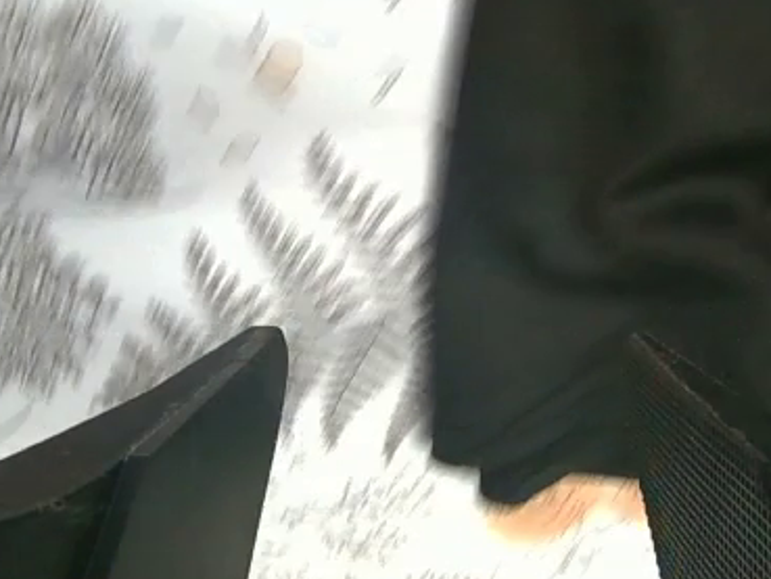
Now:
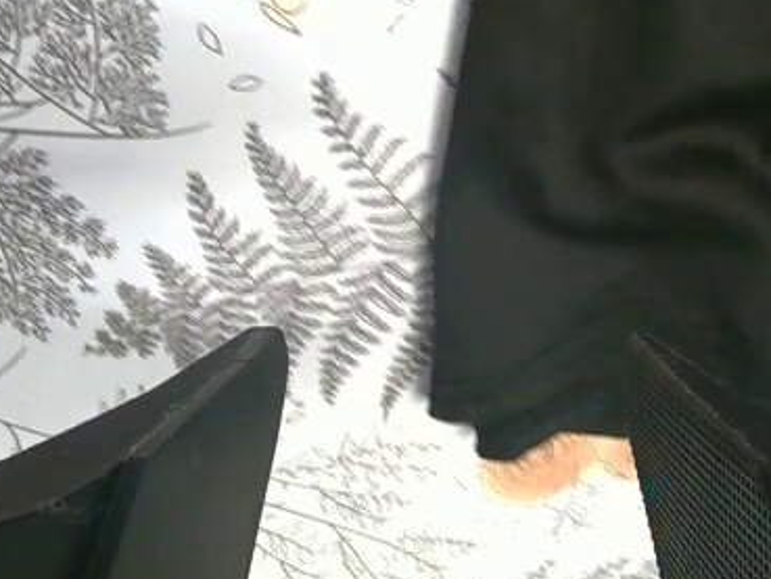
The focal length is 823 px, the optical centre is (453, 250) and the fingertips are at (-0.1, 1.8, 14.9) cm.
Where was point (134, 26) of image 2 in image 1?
[134, 91]
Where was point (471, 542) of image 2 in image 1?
out of view
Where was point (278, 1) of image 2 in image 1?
[276, 59]
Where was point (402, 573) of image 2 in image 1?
out of view
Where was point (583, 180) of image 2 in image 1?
[580, 232]
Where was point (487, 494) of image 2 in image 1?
[493, 535]
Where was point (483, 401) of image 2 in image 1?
[487, 445]
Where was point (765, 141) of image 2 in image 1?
[765, 192]
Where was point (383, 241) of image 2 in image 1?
[383, 292]
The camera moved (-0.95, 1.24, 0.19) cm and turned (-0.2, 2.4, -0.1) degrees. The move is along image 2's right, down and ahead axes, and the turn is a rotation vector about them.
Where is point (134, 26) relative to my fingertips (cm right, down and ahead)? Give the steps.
Match in image 1: (134, 91)
Lens distortion: small
Without the rotation = (134, 91) rotated by (0.2, -2.4, 0.1) degrees = (94, 85)
Disparity in y = 85 - 26 = 59 px
Pixels from centre = 85 - 250 = -165 px
Depth = (focal length * move down - pixels from centre * move ahead) / disparity = (823 * 1.24 - (-165) * 0.19) / 59 = (1020.52 - (-31.35)) / 59 = 1051.87 / 59 = 17.8 cm
Right of the camera = (x - centre x) * depth / focal length = (134 - 453) * 17.8 / 823 = -6.9 cm
Down from the camera = (y - centre y) * depth / focal length = (26 - 250) * 17.8 / 823 = -4.8 cm
Offset = (right, down, depth) - fingertips = (-6.9, -4.8, 17.8) - (-0.1, 1.8, 14.9) = (-6.8, -6.6, 2.9) cm
If I closed now, would that point be between the fingertips? no
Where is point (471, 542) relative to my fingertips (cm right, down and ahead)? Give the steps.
Match in image 1: out of view, so can't triangulate
Depth ~ 27.2 cm
Right of the camera = (x - centre x) * depth / focal length = (471 - 453) * 27.2 / 823 = 0.6 cm
Down from the camera = (y - centre y) * depth / focal length = (542 - 250) * 27.2 / 823 = 9.7 cm
Offset = (right, down, depth) - fingertips = (0.6, 9.7, 27.2) - (-0.1, 1.8, 14.9) = (0.7, 7.9, 12.3) cm
If I closed now, would that point be between the fingertips? no
